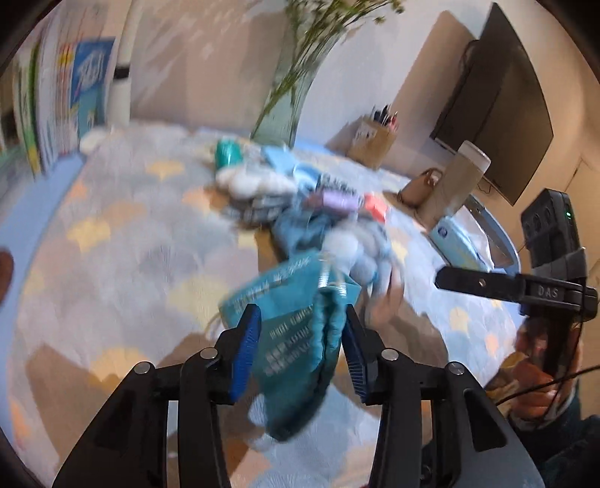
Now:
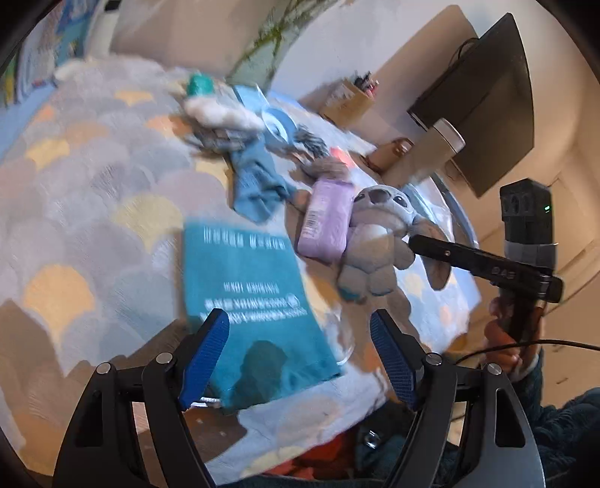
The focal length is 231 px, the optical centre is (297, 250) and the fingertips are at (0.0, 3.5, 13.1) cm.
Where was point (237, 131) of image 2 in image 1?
[271, 198]
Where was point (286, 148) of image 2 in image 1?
[322, 205]
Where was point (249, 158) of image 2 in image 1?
[288, 227]
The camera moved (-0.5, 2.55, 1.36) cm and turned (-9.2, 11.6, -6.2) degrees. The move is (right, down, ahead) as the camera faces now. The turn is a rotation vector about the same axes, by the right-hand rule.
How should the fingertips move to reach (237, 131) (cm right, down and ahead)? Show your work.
In image 1: (271, 198)
Lens distortion: too large to triangulate
Depth: about 21.6 cm
Right of the camera: about -6.5 cm
Down from the camera: about -12.6 cm
From the fingertips = (right, down, depth) - fingertips = (-6.5, -12.6, 21.6) - (0.0, 3.5, 13.1) = (-6.5, -16.1, 8.5) cm
Between the fingers? no
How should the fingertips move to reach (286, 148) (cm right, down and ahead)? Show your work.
In image 1: (322, 205)
Lens distortion: too large to triangulate
Depth: about 28.2 cm
Right of the camera: about -1.5 cm
Down from the camera: about -13.3 cm
From the fingertips = (right, down, depth) - fingertips = (-1.5, -13.3, 28.2) - (0.0, 3.5, 13.1) = (-1.5, -16.8, 15.1) cm
Between the fingers? no
